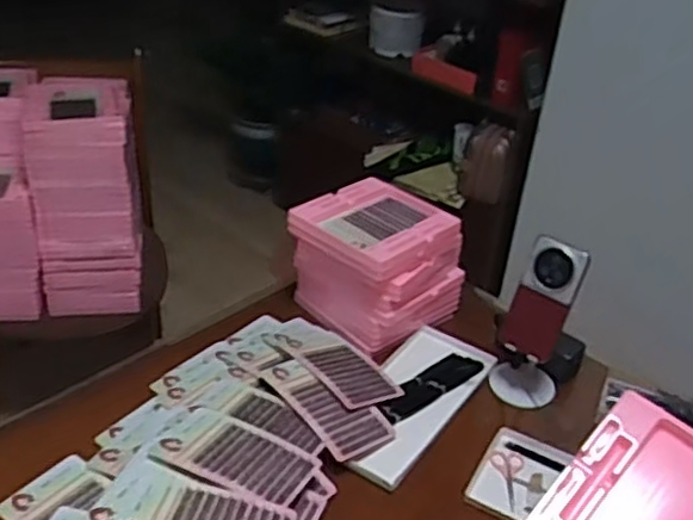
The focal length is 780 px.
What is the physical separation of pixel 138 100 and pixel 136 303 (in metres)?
0.54

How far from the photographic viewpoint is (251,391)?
41.04 inches

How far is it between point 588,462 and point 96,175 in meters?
1.21

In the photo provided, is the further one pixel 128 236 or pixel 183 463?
pixel 128 236

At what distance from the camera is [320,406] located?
3.400ft

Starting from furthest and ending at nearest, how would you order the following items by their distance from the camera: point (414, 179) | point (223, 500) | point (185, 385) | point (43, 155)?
point (414, 179), point (43, 155), point (185, 385), point (223, 500)

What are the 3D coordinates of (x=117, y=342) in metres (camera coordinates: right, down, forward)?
(-0.558, 0.202, 1.925)

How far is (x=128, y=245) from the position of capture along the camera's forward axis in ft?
5.64

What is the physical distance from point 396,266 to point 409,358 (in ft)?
0.51

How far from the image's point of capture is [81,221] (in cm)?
166.1

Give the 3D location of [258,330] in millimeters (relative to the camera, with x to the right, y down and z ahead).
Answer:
(-138, 111, 1226)

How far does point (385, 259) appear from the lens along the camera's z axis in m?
1.10

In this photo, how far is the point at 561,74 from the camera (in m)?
2.12

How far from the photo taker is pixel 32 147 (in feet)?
5.18

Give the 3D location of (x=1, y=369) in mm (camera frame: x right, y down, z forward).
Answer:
(-853, 271, 1967)

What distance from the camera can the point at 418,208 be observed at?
48.93 inches

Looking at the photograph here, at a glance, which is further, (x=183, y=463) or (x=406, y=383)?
(x=406, y=383)

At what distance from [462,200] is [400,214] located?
131.6 cm

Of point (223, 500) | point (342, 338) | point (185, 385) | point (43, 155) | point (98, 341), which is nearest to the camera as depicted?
point (223, 500)

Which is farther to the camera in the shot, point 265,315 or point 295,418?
point 265,315

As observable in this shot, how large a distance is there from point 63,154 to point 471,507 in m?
1.08

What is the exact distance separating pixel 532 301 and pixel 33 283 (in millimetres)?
1125

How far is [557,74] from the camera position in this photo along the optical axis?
83.73 inches
